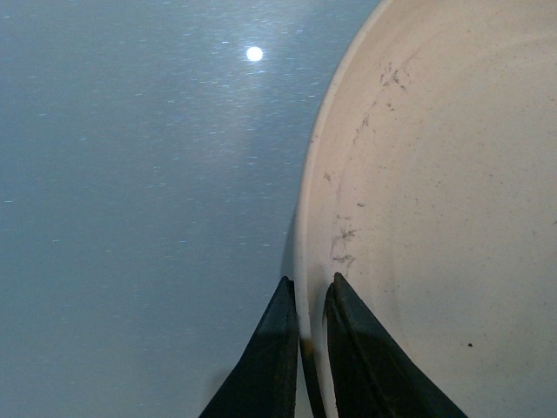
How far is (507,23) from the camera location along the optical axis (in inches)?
4.71

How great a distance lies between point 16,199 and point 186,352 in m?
0.084

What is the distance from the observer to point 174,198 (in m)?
0.130

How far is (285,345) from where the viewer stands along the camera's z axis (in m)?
0.072

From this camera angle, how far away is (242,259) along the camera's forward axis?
12.9 cm

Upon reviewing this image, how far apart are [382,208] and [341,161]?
0.066 ft

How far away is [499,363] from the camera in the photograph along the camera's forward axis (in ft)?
0.356

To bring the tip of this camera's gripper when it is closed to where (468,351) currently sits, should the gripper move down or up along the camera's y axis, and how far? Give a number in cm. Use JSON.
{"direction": "down", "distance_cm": 2.2}

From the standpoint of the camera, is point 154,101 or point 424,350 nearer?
point 424,350

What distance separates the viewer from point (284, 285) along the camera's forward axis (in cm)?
8.9

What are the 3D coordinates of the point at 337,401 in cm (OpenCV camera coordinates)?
(1.4, 4.6, 8.4)

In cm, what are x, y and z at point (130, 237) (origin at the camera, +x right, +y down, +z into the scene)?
(-5.5, 0.9, 12.9)

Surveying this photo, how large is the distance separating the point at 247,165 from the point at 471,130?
7.9 centimetres

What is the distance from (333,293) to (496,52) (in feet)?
0.340

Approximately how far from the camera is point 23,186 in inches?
5.01

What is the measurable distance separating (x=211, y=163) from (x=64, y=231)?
2.34 inches

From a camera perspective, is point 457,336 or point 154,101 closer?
point 457,336

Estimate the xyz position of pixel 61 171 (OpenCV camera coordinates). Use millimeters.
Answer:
(-81, -16, 129)

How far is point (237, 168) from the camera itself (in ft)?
0.433

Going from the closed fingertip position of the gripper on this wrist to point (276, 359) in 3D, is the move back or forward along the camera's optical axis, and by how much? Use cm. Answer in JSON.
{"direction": "back", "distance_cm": 3.3}

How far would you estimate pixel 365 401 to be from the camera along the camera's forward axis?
0.069m

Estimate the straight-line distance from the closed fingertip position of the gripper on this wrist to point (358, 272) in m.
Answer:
0.017

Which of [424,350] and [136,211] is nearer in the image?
[424,350]

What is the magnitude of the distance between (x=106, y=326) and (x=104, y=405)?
28mm

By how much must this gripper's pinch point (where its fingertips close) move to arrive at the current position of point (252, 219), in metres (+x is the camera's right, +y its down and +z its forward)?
(-0.018, -0.019, 0.028)
